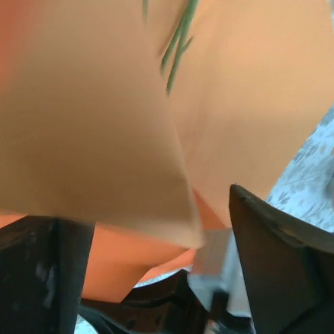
The stems near (181,41), left or right of the fingertips, and how much? (in inches)
Answer:
0.7 in to the right, more or less.
how far is the stems near (181,41) in front of gripper along the direction its pointing
(in inches)
Answer:
Something like 6.6 in.
